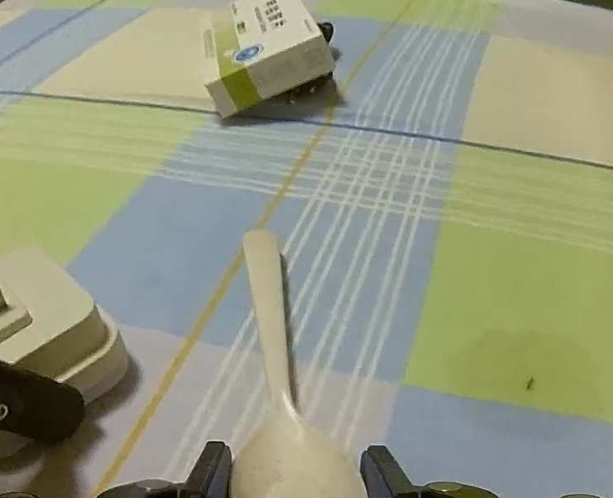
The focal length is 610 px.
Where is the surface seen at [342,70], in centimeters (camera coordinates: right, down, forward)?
(2.4, -11.7, 39.9)

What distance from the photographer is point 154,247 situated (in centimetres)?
26.2

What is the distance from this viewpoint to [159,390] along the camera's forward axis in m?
0.201

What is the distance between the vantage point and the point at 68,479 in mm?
173

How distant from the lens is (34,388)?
0.511ft

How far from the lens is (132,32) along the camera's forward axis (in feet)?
1.569

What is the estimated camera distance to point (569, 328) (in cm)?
22.0

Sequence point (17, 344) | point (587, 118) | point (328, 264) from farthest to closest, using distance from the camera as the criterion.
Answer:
1. point (587, 118)
2. point (328, 264)
3. point (17, 344)

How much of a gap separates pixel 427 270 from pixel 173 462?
0.125m

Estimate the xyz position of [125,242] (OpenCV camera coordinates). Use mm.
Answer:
(-79, -4, 265)

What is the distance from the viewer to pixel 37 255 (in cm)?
20.7

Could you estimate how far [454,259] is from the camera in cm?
25.3

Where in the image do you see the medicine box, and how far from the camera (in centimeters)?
(267,54), 33.4 centimeters

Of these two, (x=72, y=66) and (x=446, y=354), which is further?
(x=72, y=66)

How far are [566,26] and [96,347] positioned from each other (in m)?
0.470

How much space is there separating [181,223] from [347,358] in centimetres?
10.6

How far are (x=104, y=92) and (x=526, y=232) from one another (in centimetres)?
28.1

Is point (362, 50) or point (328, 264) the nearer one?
point (328, 264)
